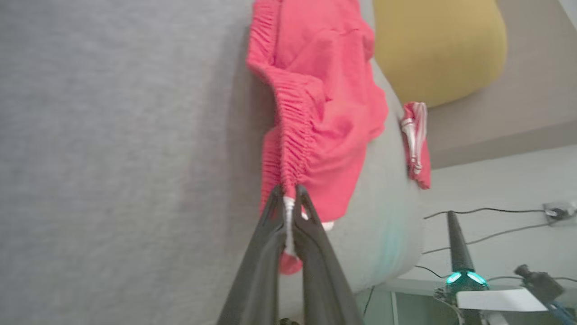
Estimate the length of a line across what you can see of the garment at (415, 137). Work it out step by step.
Physical size ~ 20.3 cm
Edges: (413, 101), (418, 184)
Size in pixels = sqrt((418 - 413)**2 + (184 - 101)**2) = 83 px
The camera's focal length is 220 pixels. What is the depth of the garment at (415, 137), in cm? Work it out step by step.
Distance = focal length * physical size / size in pixels = 220 * 20.3 / 83 = 53.8 cm
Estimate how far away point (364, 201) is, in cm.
29.2
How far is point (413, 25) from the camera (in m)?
0.698
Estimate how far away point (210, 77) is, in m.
0.141
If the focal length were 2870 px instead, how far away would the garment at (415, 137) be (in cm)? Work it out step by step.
Distance = focal length * physical size / size in pixels = 2870 * 20.3 / 83 = 701.9 cm
